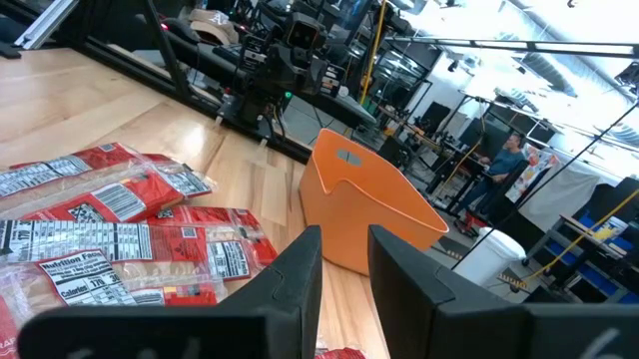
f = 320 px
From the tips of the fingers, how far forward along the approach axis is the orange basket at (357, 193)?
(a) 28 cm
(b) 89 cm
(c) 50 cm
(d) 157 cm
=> a
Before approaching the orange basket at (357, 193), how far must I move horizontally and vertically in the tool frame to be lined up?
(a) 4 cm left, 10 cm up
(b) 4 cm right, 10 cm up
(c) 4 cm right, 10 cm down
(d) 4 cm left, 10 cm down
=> c
